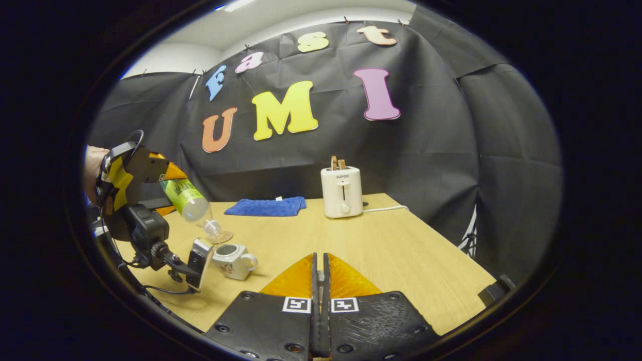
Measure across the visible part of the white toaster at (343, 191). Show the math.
Real size ≈ 12.1 cm
Edge pixels: (322, 194), (361, 190)
Size in pixels = √((361 − 322)² + (194 − 190)²) = 39 px
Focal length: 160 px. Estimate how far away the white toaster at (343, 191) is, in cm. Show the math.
Depth = focal length × real size / size in pixels = 160 × 12.1 / 39 = 49.6 cm
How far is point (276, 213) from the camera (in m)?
0.58
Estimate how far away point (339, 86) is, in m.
0.61
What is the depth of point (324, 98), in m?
0.64
